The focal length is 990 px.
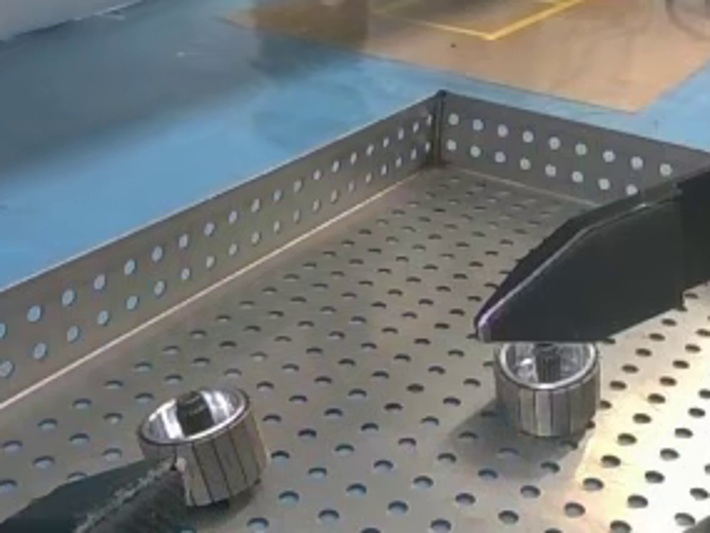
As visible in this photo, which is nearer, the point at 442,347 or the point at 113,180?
the point at 442,347

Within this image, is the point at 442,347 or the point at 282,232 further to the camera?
the point at 282,232

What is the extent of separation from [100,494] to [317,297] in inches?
12.60

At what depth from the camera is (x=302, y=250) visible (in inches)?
17.43

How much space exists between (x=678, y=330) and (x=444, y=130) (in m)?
0.199

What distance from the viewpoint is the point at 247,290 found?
40.8 cm

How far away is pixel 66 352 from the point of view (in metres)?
0.350

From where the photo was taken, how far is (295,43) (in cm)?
74.7

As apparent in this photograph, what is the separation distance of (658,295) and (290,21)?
0.640 meters

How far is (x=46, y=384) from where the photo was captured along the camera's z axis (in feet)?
1.123

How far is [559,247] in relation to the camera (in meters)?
0.200

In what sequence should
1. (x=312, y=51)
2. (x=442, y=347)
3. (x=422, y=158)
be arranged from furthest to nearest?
(x=312, y=51), (x=422, y=158), (x=442, y=347)

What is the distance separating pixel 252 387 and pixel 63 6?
1.686 ft

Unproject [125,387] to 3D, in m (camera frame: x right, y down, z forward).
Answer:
(-0.080, 0.043, 0.342)

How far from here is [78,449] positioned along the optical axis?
310 millimetres

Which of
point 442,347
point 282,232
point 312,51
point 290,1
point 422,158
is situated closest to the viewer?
point 442,347

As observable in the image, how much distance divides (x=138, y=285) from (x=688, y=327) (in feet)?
0.707

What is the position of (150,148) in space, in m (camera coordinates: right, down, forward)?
(-0.110, -0.062, 0.546)

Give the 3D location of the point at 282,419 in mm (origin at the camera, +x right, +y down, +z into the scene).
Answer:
(-24, 52, 326)

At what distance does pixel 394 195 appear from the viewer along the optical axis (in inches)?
19.82

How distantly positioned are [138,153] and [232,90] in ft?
0.394

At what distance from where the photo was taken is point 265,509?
0.285m
